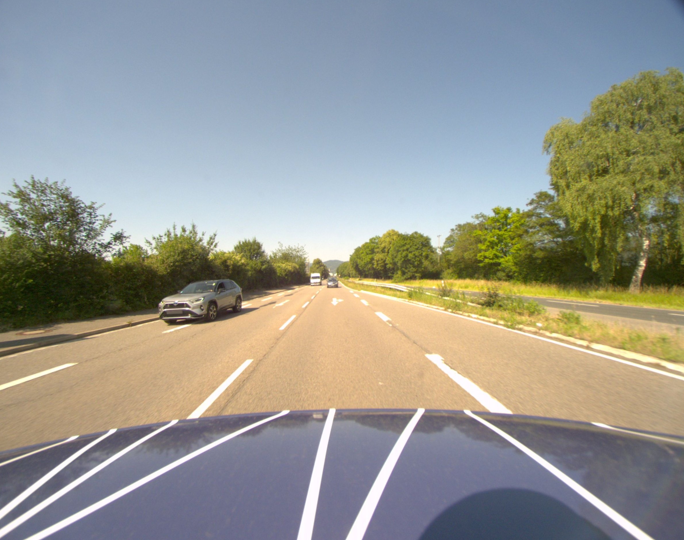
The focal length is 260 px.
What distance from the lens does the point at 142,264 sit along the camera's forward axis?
45.8ft

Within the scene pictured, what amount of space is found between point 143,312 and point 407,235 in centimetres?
5727

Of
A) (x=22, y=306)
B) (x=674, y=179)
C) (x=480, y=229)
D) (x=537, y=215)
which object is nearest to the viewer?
(x=22, y=306)

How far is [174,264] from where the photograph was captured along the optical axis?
16.4 metres

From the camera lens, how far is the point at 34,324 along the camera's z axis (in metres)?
8.91

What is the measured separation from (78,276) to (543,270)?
4363cm

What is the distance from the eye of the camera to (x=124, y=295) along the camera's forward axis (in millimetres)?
12739

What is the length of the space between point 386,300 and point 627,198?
588 inches

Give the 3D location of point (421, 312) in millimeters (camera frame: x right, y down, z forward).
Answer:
(3541, 1930, 11900)

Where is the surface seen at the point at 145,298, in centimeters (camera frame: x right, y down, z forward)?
(-1067, 153, 1382)

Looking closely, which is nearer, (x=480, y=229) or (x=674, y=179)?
(x=674, y=179)

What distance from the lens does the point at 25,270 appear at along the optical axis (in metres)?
9.12

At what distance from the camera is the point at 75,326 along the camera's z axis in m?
9.62

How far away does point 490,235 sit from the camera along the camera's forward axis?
42.4 meters

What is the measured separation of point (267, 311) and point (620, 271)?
33.2 m

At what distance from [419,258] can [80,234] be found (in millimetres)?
57217

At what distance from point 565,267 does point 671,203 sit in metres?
17.2

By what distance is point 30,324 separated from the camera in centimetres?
881

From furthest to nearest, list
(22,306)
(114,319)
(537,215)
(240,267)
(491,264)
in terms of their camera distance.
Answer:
(491,264) → (537,215) → (240,267) → (114,319) → (22,306)

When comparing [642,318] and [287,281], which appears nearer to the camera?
[642,318]

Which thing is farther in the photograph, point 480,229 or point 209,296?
point 480,229

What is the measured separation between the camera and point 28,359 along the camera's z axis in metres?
6.19

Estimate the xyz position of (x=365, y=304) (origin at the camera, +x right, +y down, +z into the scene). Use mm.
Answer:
(1368, 2093, 15721)
